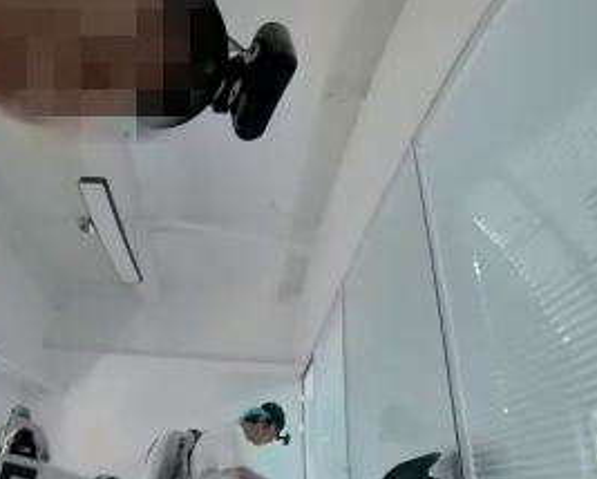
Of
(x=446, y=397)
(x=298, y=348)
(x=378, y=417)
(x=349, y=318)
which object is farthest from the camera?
(x=298, y=348)

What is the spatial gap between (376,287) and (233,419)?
8.792 ft

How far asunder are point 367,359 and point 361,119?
5.614 feet

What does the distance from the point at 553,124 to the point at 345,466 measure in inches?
71.80

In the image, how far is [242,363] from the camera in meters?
3.782

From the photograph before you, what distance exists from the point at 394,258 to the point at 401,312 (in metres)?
0.261

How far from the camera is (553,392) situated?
43.7cm

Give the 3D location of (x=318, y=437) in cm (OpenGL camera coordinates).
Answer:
(7.5, -152.9, -239.9)

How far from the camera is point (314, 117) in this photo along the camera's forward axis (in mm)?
2572

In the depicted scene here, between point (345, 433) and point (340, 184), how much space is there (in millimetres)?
1829

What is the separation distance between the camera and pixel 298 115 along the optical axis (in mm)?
2561

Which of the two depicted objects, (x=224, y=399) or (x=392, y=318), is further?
(x=224, y=399)

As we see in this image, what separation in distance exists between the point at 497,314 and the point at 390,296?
0.699m

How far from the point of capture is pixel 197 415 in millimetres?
3365

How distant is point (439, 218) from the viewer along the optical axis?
1052mm

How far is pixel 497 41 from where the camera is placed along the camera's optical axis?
91.0 cm

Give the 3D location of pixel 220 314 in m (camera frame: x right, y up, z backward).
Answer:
(-0.945, -0.843, -4.129)

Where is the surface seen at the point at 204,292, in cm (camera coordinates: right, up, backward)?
(-113.8, -59.0, -425.8)

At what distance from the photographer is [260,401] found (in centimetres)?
352.0

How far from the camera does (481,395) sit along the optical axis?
63.9 cm

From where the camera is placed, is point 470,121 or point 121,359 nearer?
point 470,121

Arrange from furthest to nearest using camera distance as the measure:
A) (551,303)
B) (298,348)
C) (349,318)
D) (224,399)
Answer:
(298,348) → (224,399) → (349,318) → (551,303)

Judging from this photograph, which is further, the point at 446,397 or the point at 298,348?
the point at 298,348
